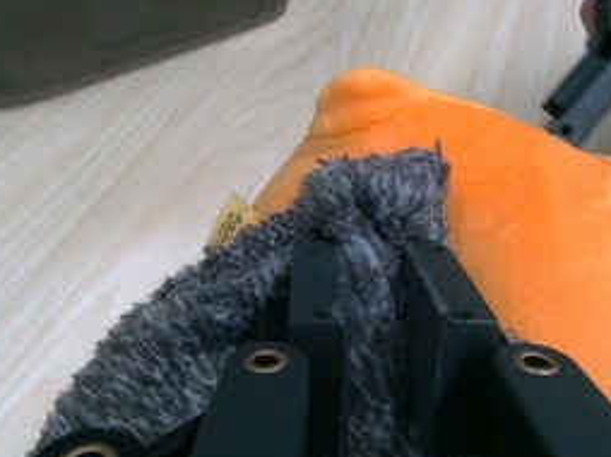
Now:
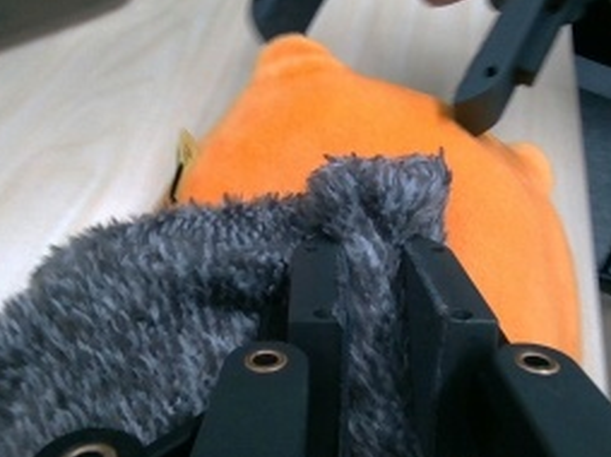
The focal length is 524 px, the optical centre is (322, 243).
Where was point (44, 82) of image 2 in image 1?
[213, 87]
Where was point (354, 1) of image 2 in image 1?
[495, 22]
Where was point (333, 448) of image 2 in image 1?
on the gripper
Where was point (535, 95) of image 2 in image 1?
out of view
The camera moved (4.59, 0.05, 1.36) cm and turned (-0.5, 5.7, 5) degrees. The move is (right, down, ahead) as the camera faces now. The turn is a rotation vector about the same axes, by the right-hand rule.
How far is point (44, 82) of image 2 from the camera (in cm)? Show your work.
In image 1: (213, 87)
Lens distortion: small
With the camera's turn undone = (213, 87) rotated by (0.5, -5.7, -5) degrees = (143, 90)
Parallax in x = 143 − 44 = 99 px
Pixels from centre = 143 − 322 = -179 px
Depth = (focal length × move right − pixels from centre × move ahead) / parallax = (524 × 4.59 − (-179) × 1.36) / 99 = (2405.16 − (-243.44)) / 99 = 2648.6 / 99 = 26.8 cm
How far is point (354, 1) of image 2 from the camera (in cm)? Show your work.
In image 1: (495, 22)
Lens distortion: small
With the camera's turn undone = (495, 22) rotated by (0.5, -5.7, -5) degrees = (420, 11)
Parallax in x = 420 − 354 = 66 px
Pixels from centre = 420 − 322 = 98 px
Depth = (focal length × move right − pixels from centre × move ahead) / parallax = (524 × 4.59 − 98 × 1.36) / 66 = (2405.16 − 133.28) / 66 = 2271.88 / 66 = 34.4 cm
